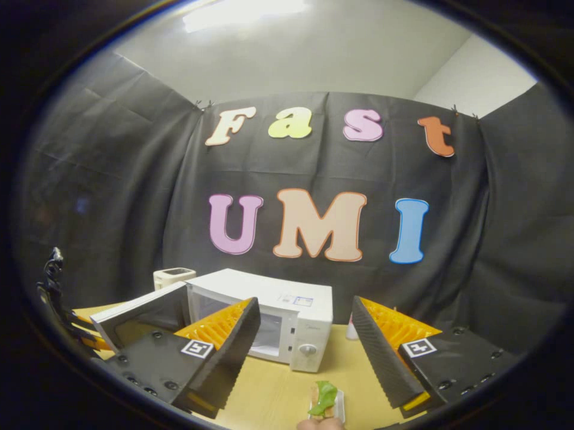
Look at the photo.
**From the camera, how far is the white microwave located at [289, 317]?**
About 0.403 meters from the camera.

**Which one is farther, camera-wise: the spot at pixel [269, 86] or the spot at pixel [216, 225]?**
The spot at pixel [269, 86] is deeper.

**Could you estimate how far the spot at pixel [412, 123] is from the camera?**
0.738 meters, roughly.

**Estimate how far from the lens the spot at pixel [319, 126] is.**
I'd say 0.863 meters.

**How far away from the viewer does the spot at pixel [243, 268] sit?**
0.833 meters from the camera.

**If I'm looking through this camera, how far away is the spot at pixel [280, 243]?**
Depth: 0.811 meters.

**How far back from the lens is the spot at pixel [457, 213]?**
Somewhere near 0.620 meters.

